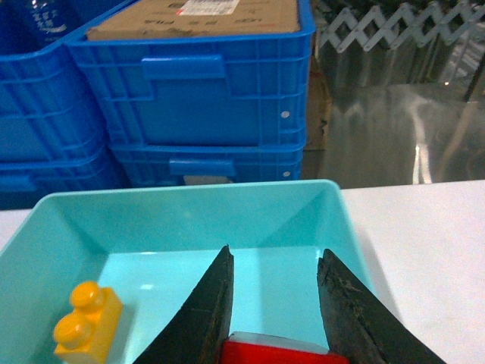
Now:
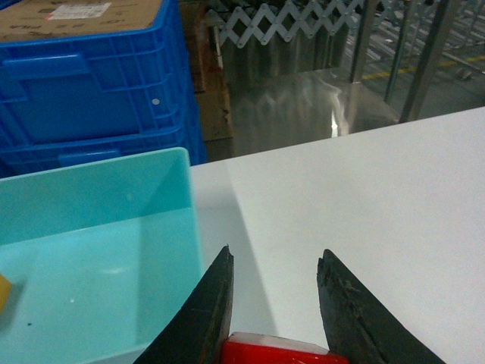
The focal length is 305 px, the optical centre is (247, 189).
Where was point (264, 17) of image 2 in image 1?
[373, 20]
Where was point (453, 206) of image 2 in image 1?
out of view
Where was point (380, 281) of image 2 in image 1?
out of view
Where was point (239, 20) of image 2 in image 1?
[344, 22]
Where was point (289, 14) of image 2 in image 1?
[401, 18]
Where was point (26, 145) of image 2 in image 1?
[140, 144]
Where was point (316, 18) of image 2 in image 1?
[432, 25]
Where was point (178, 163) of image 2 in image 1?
[321, 197]
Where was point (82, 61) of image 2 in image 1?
[220, 64]
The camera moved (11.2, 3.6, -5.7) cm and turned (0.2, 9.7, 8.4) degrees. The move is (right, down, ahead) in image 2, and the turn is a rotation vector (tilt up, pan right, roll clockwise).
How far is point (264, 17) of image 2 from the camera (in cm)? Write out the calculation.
Match in image 1: (373, 20)
Lens distortion: small
Corrected for the turn = (373, 20) rotated by (-0.2, -9.7, -8.4) degrees = (292, 17)
Shift in x = 292 - 264 = 28 px
Pixels from centre = 292 - 247 = 45 px
Depth = (focal length · move right - pixels from centre · move ahead) / shift = (305 · 11.2 - 45 · (-5.7)) / 28 = (3416 - (-256.5)) / 28 = 3672.5 / 28 = 131.2 cm
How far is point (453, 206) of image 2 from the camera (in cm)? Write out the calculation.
Match in image 1: out of view, so can't triangulate
Depth by eye ≈ 42.4 cm
